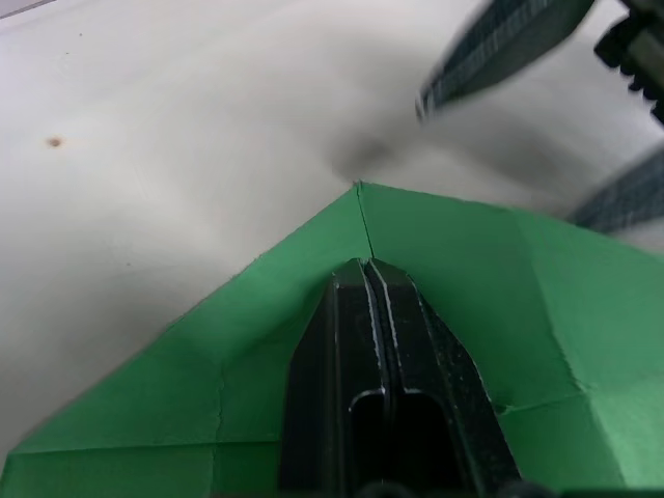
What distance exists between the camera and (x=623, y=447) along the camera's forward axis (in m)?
0.072

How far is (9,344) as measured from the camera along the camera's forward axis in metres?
0.086

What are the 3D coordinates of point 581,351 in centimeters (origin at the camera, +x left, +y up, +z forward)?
(-4.8, -2.0, 7.8)

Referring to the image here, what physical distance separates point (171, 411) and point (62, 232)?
56mm

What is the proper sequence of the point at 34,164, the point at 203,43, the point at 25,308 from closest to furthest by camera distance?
the point at 25,308
the point at 34,164
the point at 203,43

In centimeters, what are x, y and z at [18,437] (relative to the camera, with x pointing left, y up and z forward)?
(5.9, -3.5, 7.6)

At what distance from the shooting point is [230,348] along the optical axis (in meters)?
0.088

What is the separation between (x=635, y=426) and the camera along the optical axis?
7.4 centimetres

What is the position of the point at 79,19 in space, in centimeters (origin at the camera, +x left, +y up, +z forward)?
(9.8, 8.9, 15.7)

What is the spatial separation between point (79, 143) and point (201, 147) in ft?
0.115

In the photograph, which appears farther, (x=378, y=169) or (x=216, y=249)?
(x=378, y=169)

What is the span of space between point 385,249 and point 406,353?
4.4cm

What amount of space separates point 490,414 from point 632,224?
0.196ft

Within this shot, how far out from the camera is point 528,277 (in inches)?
3.44

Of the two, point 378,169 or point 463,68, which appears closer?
point 463,68

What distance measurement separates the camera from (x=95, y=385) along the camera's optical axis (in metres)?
0.084

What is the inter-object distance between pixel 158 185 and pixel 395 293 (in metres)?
0.076

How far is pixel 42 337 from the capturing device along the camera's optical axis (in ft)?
0.289

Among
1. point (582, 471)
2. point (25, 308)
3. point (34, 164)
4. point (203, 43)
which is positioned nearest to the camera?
point (582, 471)

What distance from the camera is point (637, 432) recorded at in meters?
0.073

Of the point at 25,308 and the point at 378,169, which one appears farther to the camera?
the point at 378,169

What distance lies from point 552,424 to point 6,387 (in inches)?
4.15

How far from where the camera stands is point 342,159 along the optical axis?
13.1cm
